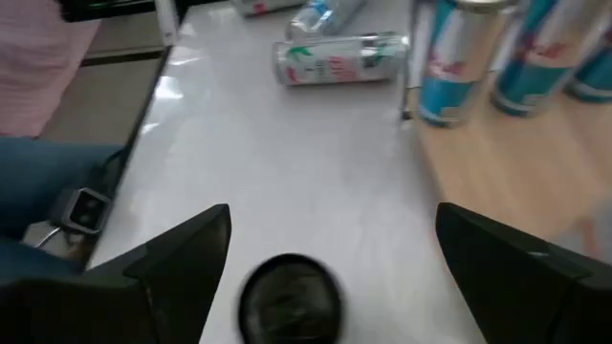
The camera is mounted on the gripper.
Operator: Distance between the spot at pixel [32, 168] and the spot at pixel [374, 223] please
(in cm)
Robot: 67.6 centimetres.
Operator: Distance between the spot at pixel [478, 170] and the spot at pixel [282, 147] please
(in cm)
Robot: 21.5 centimetres.
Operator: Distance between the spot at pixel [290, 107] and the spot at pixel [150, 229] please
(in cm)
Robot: 22.9 centimetres.
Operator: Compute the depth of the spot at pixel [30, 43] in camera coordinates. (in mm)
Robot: 1689 millimetres.
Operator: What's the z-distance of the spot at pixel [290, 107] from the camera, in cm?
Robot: 41.7 centimetres.
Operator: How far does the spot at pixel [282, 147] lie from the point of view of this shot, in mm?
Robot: 387 millimetres.
